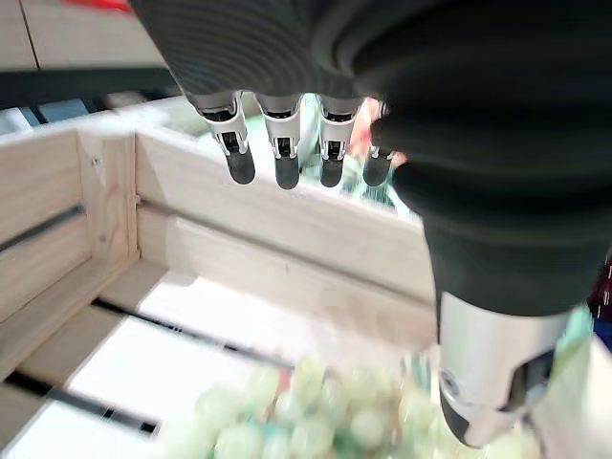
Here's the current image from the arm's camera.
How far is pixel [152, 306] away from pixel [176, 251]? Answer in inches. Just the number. 2.5
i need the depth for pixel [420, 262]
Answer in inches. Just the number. 11.7
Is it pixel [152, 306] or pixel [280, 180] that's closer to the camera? pixel [280, 180]
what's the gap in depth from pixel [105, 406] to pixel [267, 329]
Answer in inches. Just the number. 3.8
